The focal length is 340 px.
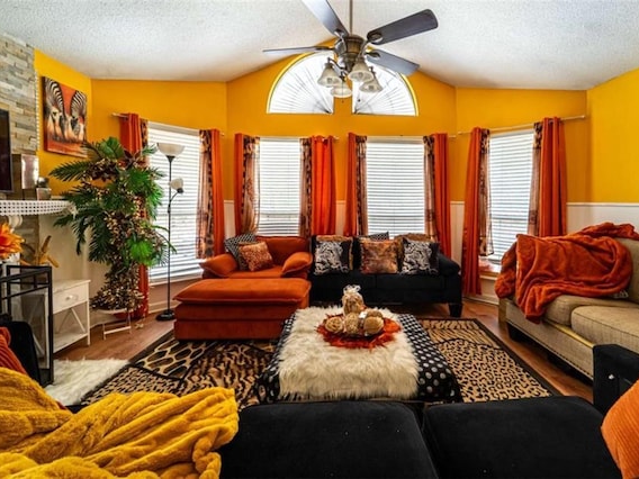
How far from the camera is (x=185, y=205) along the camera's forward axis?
4314mm

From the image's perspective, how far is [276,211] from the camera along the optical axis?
4.60 m

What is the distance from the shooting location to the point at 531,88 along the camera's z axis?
13.3 ft

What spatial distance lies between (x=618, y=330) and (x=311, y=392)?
190 cm

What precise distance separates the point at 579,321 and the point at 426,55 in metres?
3.27

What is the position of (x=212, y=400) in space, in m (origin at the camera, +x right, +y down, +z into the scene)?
(-0.36, 0.55, 1.15)

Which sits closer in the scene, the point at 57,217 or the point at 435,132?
the point at 57,217

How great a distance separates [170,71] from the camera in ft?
13.1

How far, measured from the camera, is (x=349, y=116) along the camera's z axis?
179 inches

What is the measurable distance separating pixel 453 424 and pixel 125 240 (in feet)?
10.5

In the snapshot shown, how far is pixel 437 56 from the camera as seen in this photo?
153 inches

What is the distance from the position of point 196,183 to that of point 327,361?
11.0 ft

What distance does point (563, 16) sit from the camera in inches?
109

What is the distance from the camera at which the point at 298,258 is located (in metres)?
3.81

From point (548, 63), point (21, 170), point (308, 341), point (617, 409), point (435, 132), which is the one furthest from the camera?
point (435, 132)

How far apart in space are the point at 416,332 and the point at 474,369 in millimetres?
708

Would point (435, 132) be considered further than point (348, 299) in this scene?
Yes

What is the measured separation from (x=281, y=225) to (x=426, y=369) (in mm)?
3224

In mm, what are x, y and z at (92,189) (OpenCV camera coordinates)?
(-2099, -465, 3206)

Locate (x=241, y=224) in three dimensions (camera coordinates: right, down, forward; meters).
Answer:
(-1.02, -0.20, 4.48)

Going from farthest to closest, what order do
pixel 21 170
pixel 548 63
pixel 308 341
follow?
1. pixel 548 63
2. pixel 21 170
3. pixel 308 341

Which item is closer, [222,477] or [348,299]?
[222,477]

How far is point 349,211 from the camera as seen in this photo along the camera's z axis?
4.45m
